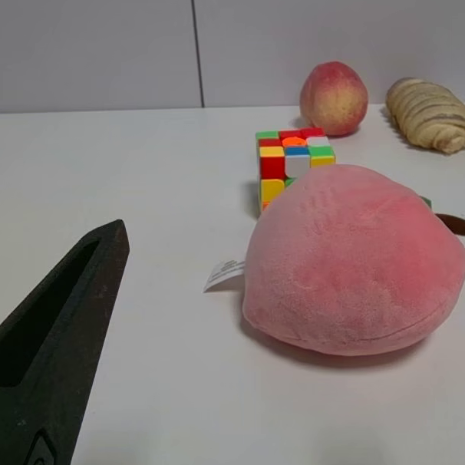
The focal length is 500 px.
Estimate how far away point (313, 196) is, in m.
0.261
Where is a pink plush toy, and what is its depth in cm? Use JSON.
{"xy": [353, 262], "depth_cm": 23.5}
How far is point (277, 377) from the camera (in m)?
0.265
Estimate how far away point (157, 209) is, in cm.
42.6
